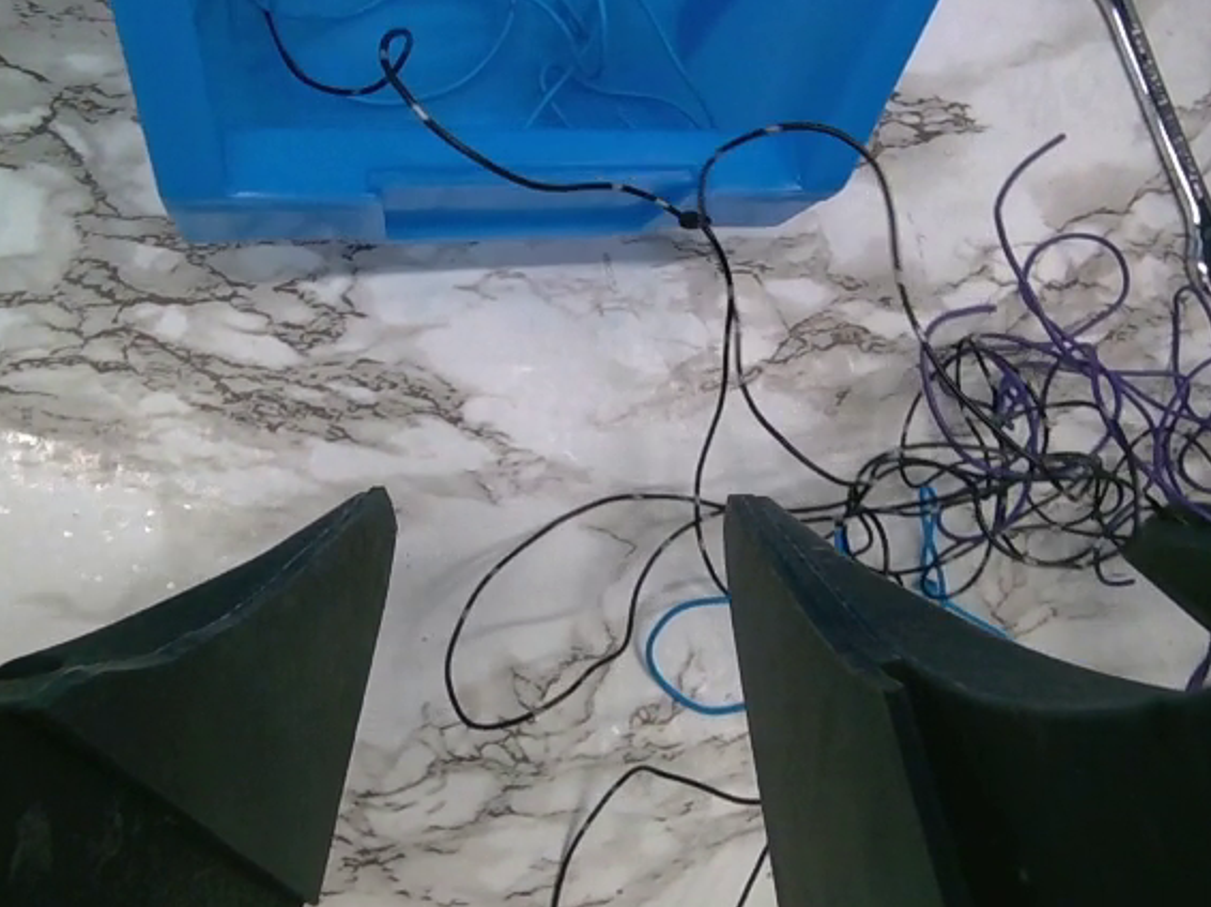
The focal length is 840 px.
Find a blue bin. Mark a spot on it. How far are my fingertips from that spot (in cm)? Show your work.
Where the fingertips would meet: at (564, 518), depth ≈ 14.9 cm
Blue bin: at (606, 33), depth ≈ 24.3 cm
Forward = object depth − fingertip depth = 24.3 − 14.9 = 9.4 cm
Right of the fingertips ≈ 0.8 cm
Down from the fingertips ≈ -12.9 cm
Distance = √(forward² + right² + down²) = √(9.4² + 0.8² + (-12.9)²) = 16.0 cm
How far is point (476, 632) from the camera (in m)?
0.222
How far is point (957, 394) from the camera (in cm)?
27.7
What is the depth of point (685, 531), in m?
0.243
